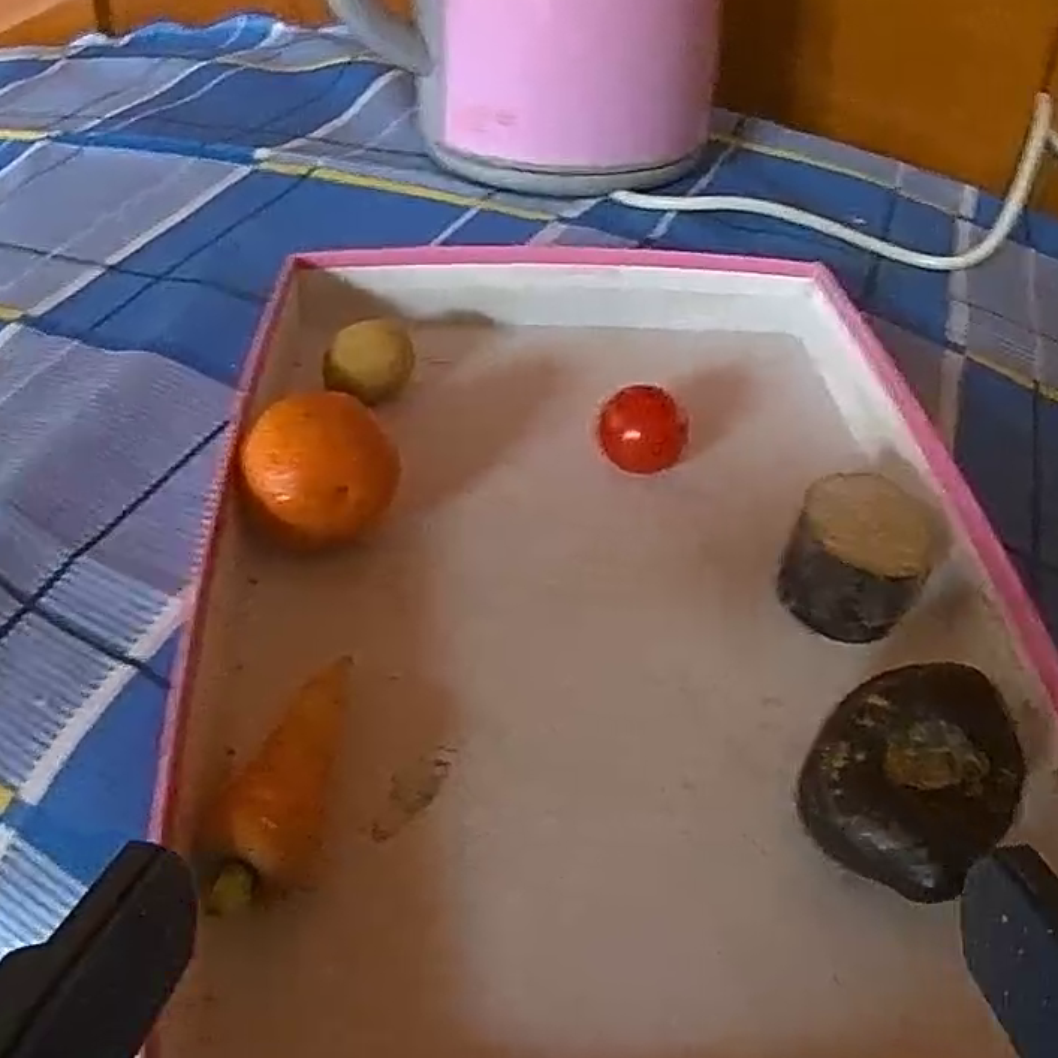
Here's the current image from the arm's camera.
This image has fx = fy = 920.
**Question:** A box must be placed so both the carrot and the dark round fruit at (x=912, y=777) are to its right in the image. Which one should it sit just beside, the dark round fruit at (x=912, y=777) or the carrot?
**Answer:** the carrot

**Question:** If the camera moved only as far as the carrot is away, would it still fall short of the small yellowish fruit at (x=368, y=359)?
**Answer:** yes

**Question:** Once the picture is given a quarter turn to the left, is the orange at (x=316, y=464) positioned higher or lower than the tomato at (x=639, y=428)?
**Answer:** lower

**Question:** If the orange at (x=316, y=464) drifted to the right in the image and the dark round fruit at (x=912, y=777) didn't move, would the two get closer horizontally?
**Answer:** yes

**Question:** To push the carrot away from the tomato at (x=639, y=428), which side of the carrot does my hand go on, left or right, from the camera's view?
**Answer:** right

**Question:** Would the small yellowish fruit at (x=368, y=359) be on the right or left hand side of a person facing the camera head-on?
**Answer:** right

